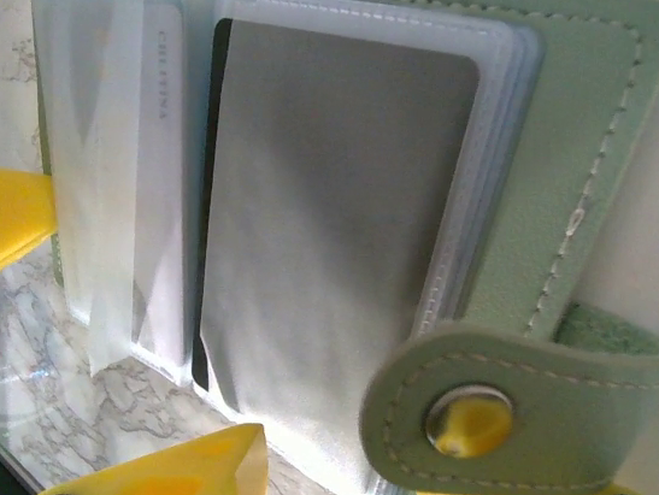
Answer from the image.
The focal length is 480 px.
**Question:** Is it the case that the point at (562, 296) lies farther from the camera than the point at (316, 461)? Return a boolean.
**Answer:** false

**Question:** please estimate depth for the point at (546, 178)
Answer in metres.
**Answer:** The point at (546, 178) appears at a camera distance of 0.070 metres.

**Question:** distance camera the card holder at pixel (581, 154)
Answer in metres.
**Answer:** The camera sees the card holder at pixel (581, 154) at a depth of 0.067 metres.

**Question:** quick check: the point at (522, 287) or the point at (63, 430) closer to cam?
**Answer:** Of the point at (63, 430) and the point at (522, 287), the one nearer the lens is the point at (522, 287).

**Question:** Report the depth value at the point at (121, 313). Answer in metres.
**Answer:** Judging by eye, the point at (121, 313) is 0.135 metres from the camera.

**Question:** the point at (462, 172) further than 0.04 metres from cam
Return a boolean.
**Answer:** true

